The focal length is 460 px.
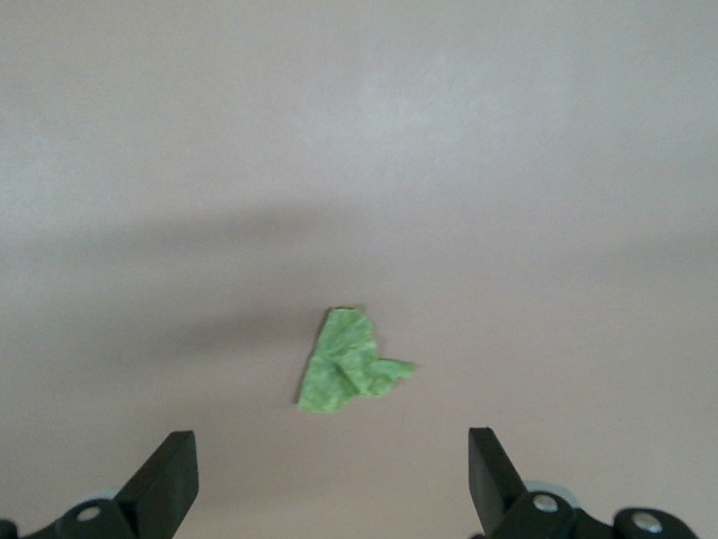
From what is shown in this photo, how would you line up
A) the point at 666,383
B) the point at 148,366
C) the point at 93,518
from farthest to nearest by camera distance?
the point at 666,383 → the point at 148,366 → the point at 93,518

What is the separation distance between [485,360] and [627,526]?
0.395 metres

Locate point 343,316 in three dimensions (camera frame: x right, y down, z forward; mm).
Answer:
(-15, 46, 457)

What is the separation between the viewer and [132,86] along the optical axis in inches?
16.01

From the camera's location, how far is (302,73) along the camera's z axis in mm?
411

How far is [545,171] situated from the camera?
44.1 cm

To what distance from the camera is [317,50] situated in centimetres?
40.8

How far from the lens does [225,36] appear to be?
0.402 m

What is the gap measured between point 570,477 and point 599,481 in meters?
0.035

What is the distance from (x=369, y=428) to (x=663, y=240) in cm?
35.9

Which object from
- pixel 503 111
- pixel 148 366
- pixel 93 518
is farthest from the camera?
pixel 148 366

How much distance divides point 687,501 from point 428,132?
0.521m

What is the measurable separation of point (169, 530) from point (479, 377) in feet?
1.312

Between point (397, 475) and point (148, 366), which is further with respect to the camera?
point (397, 475)

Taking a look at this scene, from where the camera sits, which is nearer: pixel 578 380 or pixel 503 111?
pixel 503 111

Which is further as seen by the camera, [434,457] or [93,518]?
[434,457]

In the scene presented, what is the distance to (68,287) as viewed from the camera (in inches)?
17.38

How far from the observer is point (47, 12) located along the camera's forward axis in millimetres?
391

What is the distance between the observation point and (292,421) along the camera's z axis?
0.484 m

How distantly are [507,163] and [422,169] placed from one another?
0.268 ft

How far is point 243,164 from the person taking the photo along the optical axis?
1.397ft

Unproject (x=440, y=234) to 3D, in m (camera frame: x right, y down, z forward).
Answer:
(0.079, -0.034, 0.449)

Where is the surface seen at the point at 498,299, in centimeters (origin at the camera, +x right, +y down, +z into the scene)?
(14.2, 3.0, 46.6)
